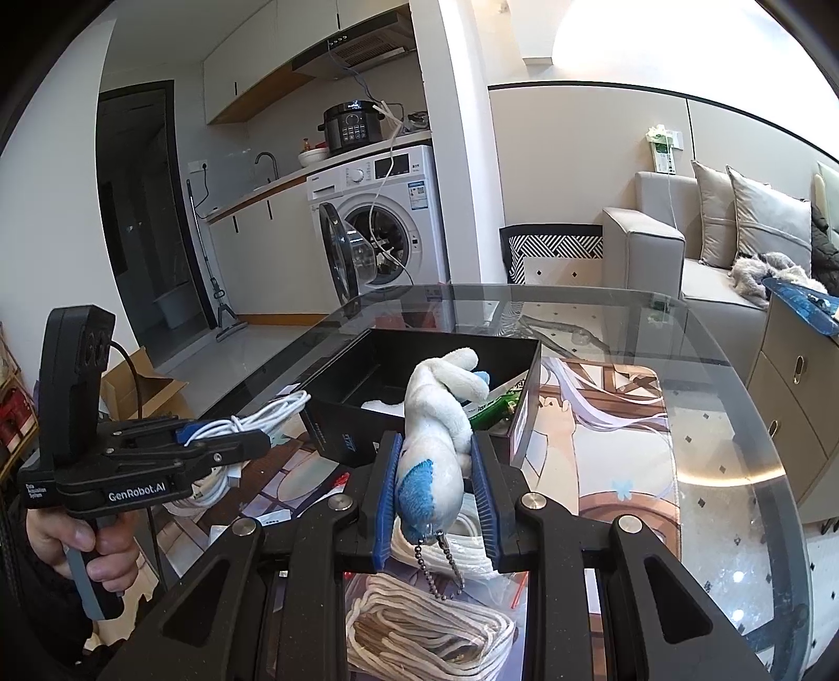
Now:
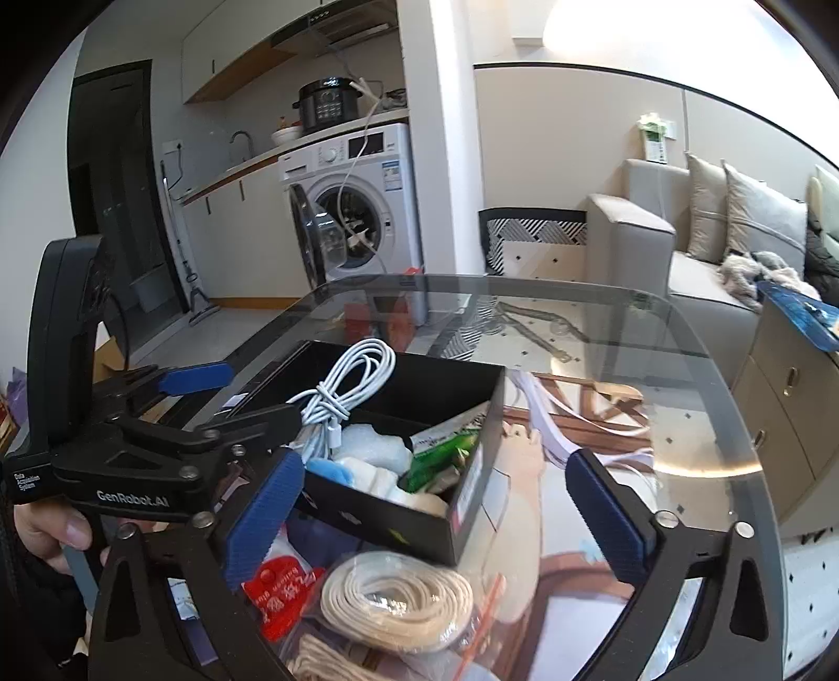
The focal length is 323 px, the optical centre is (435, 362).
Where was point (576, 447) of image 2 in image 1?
[601, 412]
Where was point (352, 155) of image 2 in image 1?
[378, 175]
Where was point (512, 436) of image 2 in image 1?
[546, 406]
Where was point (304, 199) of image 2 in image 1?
[335, 216]
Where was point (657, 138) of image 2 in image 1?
[665, 149]
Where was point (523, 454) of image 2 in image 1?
[557, 419]
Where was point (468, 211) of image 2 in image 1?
[490, 229]
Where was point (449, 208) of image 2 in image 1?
[473, 226]
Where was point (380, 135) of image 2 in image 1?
[405, 156]
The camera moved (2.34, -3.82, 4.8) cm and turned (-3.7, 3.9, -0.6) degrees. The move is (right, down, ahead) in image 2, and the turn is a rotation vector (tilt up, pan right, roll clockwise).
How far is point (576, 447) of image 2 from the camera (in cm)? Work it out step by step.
Match in image 1: (601, 412)
Lens distortion: too large to triangulate
Estimated depth ~ 23.9 cm
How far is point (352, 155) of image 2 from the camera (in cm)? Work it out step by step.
Match in image 1: (378, 175)
Lens distortion: too large to triangulate
Estimated depth ~ 99.0 cm
